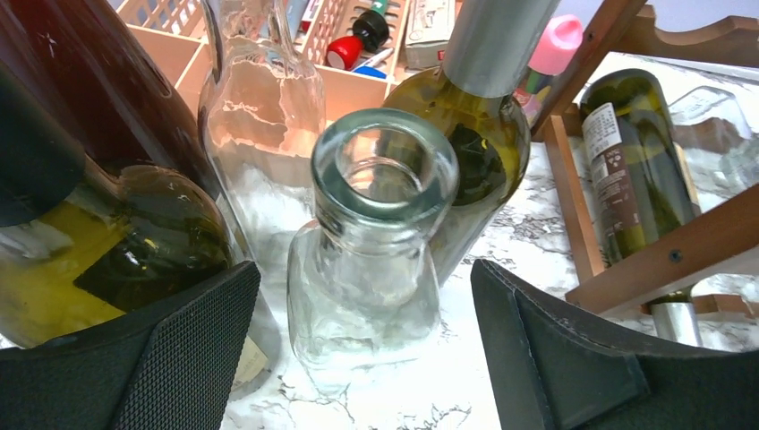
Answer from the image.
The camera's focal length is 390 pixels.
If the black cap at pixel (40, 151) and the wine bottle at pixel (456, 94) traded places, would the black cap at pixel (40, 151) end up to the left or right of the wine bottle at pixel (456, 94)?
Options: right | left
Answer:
right
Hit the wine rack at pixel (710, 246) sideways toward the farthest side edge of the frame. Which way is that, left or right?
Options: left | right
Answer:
left
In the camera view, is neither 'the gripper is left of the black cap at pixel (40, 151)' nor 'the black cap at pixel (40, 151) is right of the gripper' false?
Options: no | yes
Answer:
no
